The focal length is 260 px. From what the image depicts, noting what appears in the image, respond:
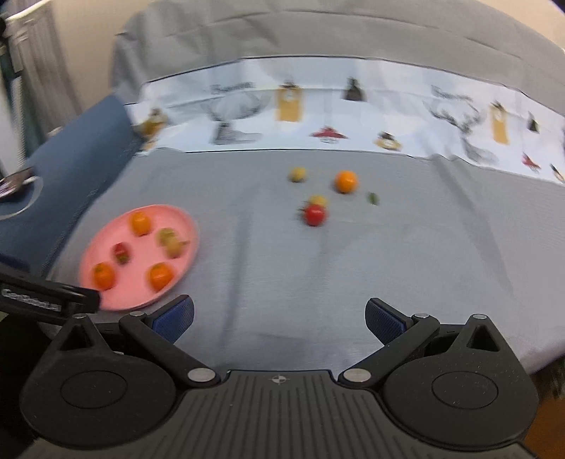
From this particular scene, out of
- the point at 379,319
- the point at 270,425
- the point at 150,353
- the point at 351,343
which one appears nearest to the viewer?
the point at 270,425

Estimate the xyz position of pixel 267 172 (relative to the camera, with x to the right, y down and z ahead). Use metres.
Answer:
(-0.026, -0.124, 0.499)

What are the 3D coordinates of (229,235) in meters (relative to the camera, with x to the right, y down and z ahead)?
(-0.078, -0.002, 0.393)

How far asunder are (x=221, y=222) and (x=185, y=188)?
137 millimetres

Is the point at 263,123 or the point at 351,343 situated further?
the point at 263,123

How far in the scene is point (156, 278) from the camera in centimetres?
30.7

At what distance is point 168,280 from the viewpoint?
0.31m

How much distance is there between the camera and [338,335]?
10.75 inches

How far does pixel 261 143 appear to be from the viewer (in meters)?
0.57

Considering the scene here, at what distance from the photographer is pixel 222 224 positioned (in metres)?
0.41

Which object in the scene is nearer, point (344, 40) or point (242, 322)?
point (242, 322)

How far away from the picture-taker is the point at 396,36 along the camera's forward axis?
502mm

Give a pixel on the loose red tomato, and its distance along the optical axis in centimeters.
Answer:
[315,214], 38.3 centimeters

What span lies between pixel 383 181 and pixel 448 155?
0.21 metres

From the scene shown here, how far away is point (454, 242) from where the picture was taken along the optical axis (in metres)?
0.34

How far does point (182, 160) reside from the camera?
55.4 cm

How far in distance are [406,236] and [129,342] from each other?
0.38 meters

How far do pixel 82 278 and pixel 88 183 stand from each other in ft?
0.78

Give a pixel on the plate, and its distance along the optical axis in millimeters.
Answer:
[117,300], 312 millimeters
